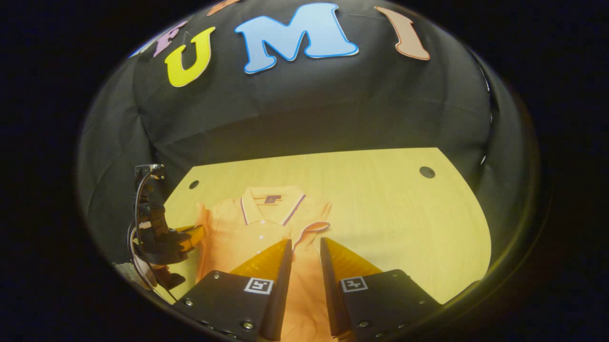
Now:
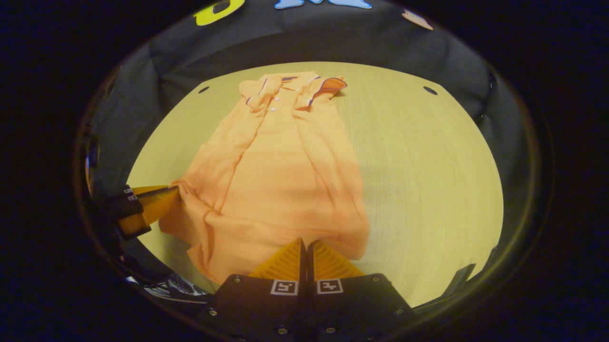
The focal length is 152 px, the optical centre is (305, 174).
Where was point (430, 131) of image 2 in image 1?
[418, 258]
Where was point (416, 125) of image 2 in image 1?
[403, 258]
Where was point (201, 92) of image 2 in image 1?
[191, 187]
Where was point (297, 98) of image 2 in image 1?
hidden
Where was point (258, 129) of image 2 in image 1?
hidden
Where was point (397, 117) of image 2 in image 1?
[384, 255]
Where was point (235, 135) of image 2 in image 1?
hidden
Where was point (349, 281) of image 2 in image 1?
on the gripper
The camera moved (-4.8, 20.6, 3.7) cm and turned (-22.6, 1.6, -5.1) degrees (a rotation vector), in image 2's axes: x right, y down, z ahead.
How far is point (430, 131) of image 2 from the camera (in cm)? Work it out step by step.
Same point in image 1: (418, 258)
Lens distortion: too large to triangulate
Depth by eye ≈ 20.9 cm
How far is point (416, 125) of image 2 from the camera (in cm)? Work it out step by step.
Same point in image 1: (403, 258)
Lens distortion: too large to triangulate
Depth by eye ≈ 21.8 cm
